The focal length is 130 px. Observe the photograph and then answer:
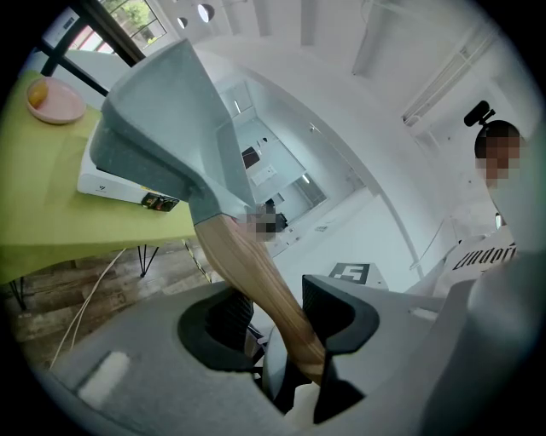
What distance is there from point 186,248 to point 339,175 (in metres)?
3.597

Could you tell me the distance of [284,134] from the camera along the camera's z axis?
342.2 cm

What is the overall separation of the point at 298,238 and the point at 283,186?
1.609m

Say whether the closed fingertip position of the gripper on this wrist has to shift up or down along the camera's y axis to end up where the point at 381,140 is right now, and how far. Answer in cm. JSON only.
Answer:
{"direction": "up", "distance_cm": 95.5}

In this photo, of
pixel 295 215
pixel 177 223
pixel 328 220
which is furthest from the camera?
pixel 295 215

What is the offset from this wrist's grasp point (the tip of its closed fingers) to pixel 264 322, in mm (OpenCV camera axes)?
(-148, 1206, 1086)

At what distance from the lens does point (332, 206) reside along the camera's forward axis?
310.4 centimetres

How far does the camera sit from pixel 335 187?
316.3 centimetres

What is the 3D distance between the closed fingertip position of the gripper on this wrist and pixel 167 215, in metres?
0.510

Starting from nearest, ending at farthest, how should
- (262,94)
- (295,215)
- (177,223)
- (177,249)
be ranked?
(177,223), (177,249), (262,94), (295,215)

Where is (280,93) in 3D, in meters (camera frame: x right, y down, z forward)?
(0.062, -1.880, 1.583)

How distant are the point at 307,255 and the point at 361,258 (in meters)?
0.592

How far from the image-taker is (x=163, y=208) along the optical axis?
376 millimetres

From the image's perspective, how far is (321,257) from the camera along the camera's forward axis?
1.240 meters

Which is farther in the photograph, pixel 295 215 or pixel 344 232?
pixel 295 215

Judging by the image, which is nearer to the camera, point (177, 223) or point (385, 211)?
point (177, 223)

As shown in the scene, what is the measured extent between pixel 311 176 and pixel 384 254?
254.0 cm

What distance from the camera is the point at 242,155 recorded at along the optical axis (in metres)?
1.408

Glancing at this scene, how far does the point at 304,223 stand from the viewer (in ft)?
10.001

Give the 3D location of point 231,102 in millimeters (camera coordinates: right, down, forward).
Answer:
(-1228, -3030, 2780)

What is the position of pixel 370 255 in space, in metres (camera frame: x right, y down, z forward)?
(1.026, 0.466, 1.175)

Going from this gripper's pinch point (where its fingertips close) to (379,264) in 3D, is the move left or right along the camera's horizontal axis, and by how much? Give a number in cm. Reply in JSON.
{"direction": "right", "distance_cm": 114.7}

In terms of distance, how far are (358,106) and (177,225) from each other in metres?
2.348

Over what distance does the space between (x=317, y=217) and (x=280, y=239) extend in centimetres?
125.6

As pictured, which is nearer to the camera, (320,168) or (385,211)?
(385,211)

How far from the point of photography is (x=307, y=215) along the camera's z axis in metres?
3.120

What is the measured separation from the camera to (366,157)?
1.234m
